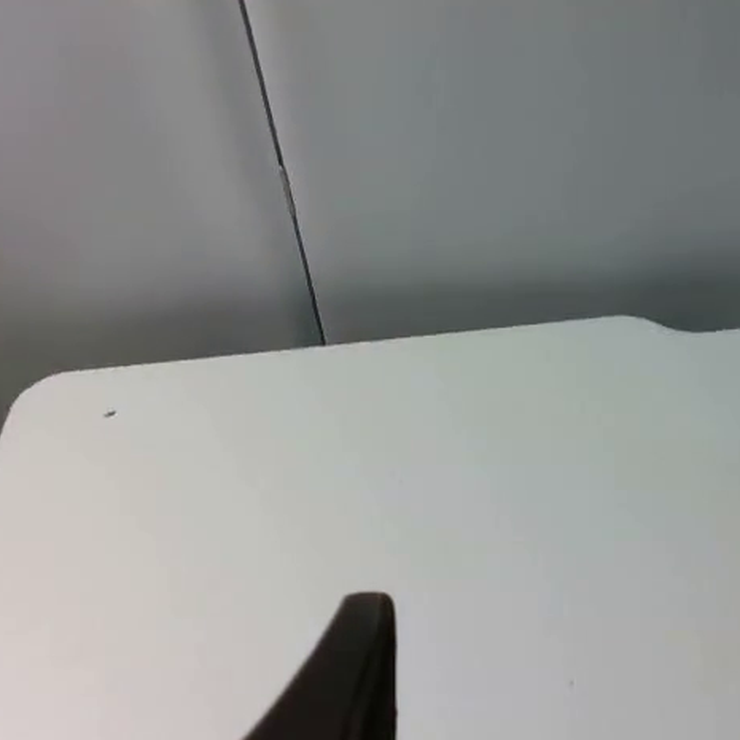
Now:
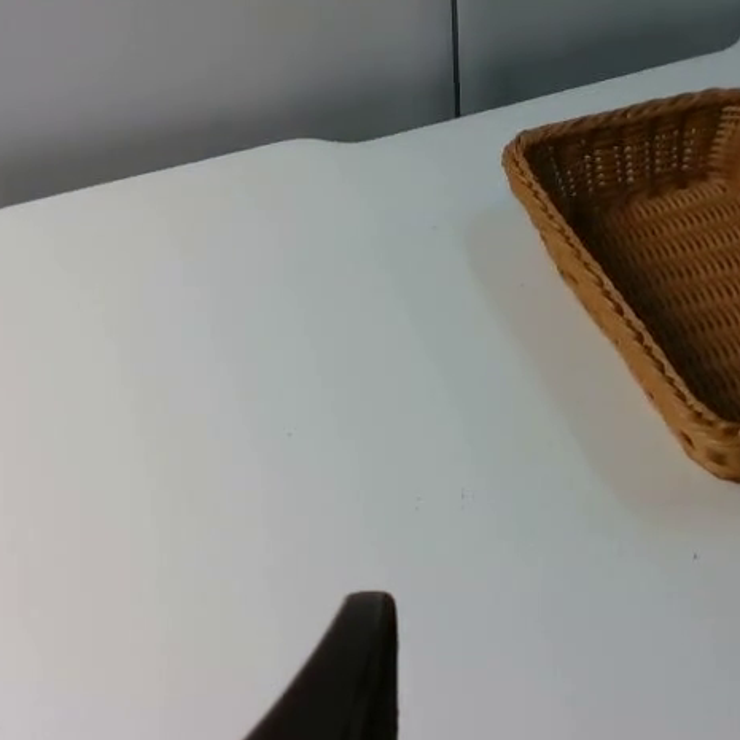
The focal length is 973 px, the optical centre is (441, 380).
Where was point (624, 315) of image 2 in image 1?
out of view
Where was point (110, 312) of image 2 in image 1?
[421, 490]
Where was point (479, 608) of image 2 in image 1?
out of view
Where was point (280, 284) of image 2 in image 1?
[588, 494]
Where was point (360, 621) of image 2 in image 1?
on the gripper
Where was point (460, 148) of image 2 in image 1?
out of view
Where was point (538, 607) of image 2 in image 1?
out of view
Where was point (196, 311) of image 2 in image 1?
[501, 508]
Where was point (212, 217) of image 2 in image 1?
[531, 395]
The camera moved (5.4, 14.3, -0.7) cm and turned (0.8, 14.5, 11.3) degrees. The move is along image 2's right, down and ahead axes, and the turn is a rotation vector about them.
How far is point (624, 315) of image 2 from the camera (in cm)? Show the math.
Match in image 1: out of view, so can't triangulate
Depth ≈ 52.1 cm
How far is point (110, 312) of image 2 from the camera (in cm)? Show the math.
Match in image 1: (421, 490)
Lens distortion: small
Without the rotation = (421, 490) rotated by (-0.8, -14.5, -11.3) degrees = (194, 535)
Parallax in y = 535 - 312 = 223 px
Pixels from centre = 535 - 380 = 155 px
Depth = (focal length × move down - pixels from centre × move ahead) / parallax = (973 × 14.3 - 155 × (-0.7)) / 223 = (13913.9 - (-108.5)) / 223 = 14022.4 / 223 = 62.9 cm
